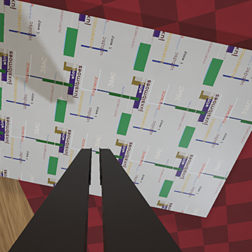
Give the depth of the point at column 34, row 173 relative to the camera.
179 millimeters
Q: distance between the book near column 117, row 101 and the point at column 34, row 173?
103 millimeters
need distance the point at column 240, row 80 to the point at column 89, row 28
119 millimeters
does the camera sit more than 70 millimeters from the book near column 117, row 101
Yes
camera to the point at column 89, row 28 distance pls
142 millimeters
